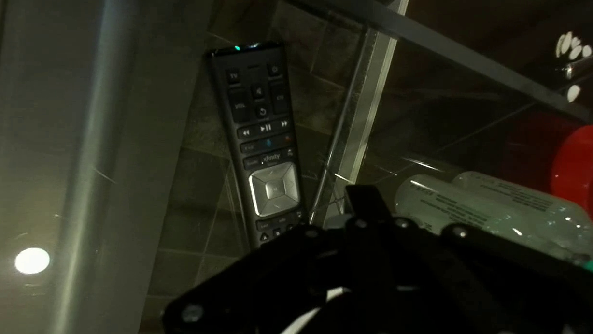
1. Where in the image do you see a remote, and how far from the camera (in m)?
(265, 122), 0.227 m
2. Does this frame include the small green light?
yes
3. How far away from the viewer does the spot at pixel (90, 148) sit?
0.222 m
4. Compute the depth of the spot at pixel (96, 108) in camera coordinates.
0.217 m
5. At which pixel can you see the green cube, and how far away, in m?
not found
